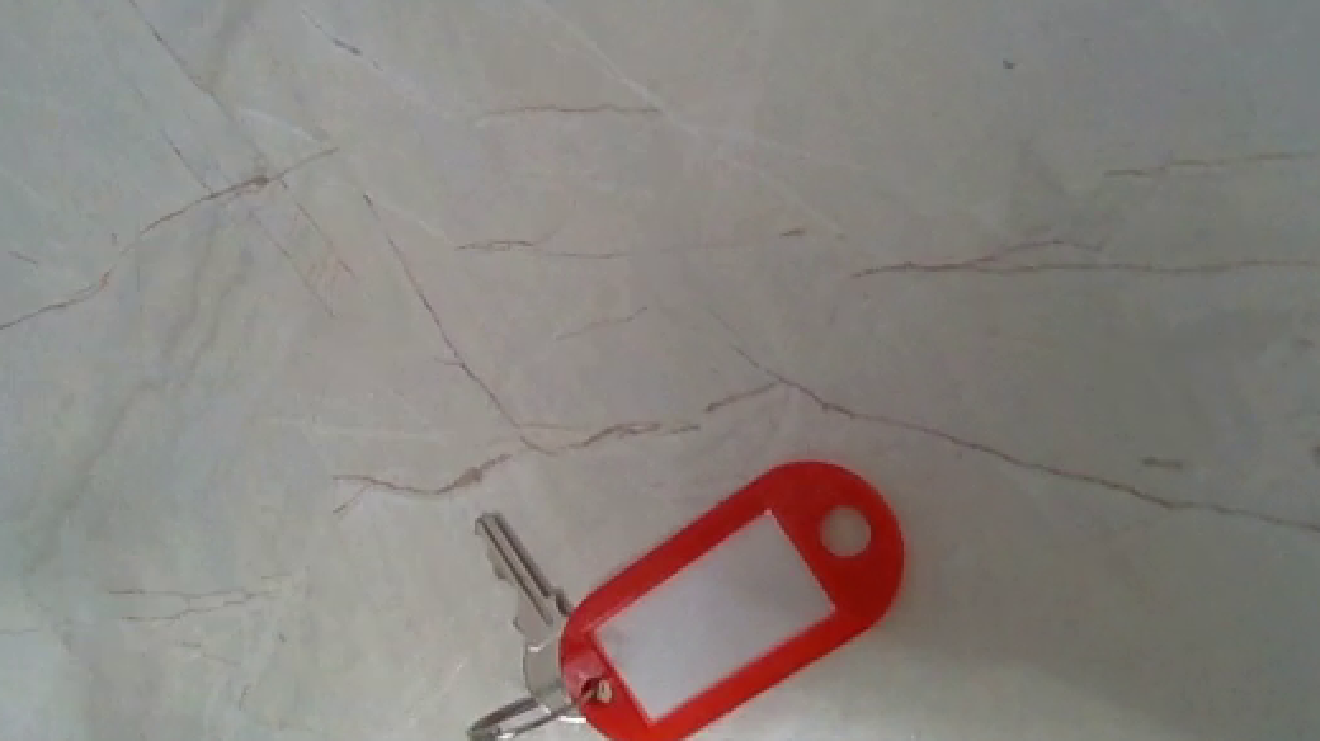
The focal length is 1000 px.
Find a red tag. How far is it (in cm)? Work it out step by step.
Position in the image: (785, 569)
Edges: (683, 529), (778, 679)
Span in pixels = sqrt((778 - 683)^2 + (679 - 529)^2) = 178 px
Real span: about 2.2 cm
Distance = focal length * real span / span in pixels = 1000 * 2.2 / 178 = 12.4 cm
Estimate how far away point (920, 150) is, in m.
0.111
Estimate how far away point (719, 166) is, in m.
0.119
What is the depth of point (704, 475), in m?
0.125
